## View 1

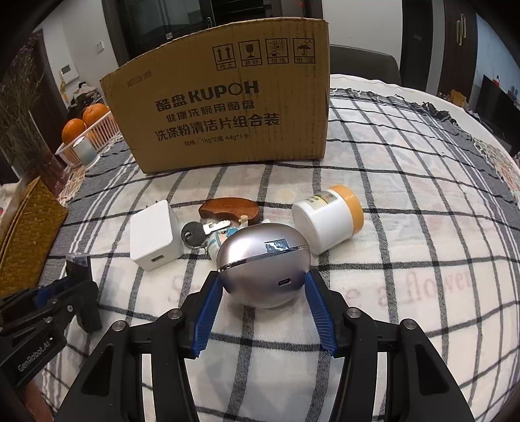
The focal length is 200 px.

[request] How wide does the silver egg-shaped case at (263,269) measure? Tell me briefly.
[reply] Somewhere near 0.052 m.
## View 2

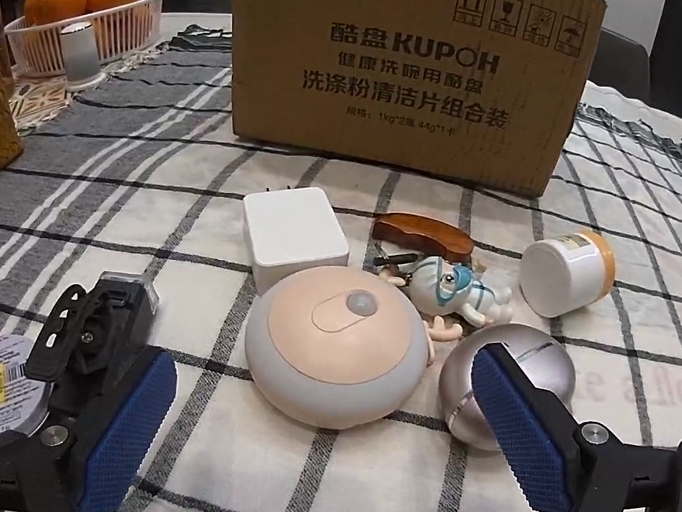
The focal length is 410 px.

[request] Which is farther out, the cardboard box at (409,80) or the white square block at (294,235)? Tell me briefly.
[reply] My answer is the cardboard box.
